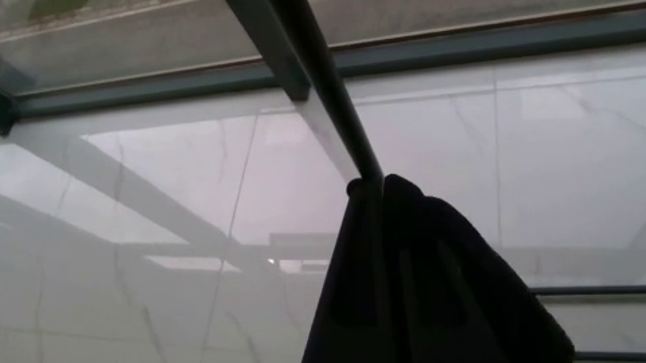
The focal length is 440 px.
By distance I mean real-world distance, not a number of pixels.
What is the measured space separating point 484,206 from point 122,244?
1.14 m

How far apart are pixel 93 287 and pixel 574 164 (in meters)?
1.48

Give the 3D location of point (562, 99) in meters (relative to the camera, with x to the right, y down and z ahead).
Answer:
(0.658, -0.225, 1.175)

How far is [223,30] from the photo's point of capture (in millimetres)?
1434

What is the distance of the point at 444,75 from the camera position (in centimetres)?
133.6

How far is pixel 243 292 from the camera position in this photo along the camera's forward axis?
4.055ft

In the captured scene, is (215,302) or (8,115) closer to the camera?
(215,302)

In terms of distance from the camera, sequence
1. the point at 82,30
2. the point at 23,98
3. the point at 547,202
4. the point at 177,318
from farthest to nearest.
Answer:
the point at 23,98 → the point at 82,30 → the point at 177,318 → the point at 547,202

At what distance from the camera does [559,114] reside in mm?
1161

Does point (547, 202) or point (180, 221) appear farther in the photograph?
point (180, 221)

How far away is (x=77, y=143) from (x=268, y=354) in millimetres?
1199

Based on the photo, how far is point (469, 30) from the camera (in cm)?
130.1

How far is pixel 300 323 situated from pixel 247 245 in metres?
0.30

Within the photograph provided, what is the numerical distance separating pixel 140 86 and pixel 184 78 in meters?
0.20

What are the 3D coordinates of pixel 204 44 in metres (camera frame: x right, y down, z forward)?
(-0.394, -0.456, 1.501)

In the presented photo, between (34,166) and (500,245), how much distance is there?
1771 mm

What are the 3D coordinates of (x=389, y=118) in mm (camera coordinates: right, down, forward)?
(204, -191, 1336)

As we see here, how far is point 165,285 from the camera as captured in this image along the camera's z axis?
52.45 inches

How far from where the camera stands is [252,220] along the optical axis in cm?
133.3

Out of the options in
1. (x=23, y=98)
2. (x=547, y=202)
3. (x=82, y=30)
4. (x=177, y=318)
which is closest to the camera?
(x=547, y=202)

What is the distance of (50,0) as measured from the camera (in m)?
1.42

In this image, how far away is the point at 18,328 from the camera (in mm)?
1457

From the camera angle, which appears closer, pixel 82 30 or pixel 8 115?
pixel 82 30
